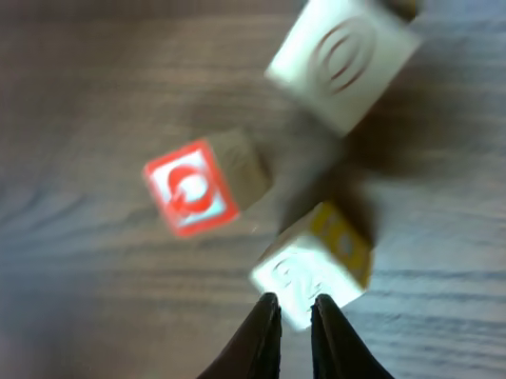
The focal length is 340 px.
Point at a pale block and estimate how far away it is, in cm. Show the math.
Location: (350, 43)
Edges: (298, 20), (385, 88)
Size in pixels = sqrt((385 - 298)^2 + (88 - 20)^2) = 110 px
True size: about 3.0 cm
Depth = focal length * true size / size in pixels = 340 * 3.0 / 110 = 9.3 cm
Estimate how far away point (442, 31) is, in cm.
10.8
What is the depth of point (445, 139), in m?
0.118
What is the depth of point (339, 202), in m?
0.137
